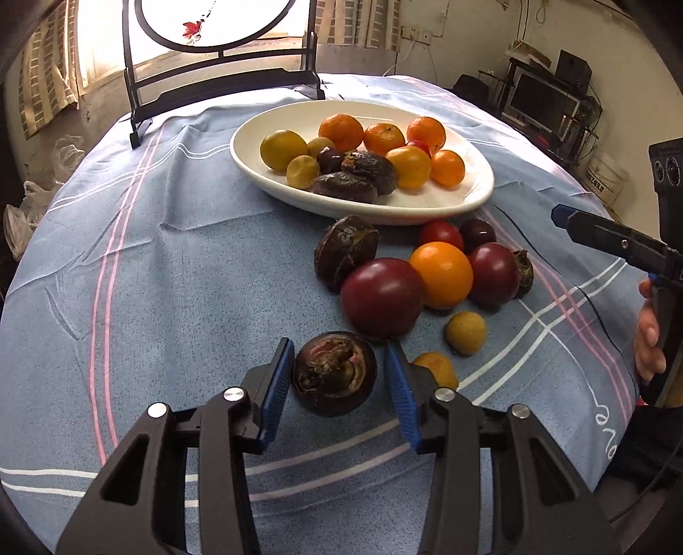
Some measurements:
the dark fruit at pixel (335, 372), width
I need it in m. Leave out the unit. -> 0.036
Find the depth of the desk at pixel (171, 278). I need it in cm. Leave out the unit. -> 14.3
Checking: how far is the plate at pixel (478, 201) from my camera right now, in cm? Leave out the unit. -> 16.9
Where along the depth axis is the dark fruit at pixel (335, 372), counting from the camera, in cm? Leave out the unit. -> 10.1
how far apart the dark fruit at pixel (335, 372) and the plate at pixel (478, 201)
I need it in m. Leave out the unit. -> 0.157
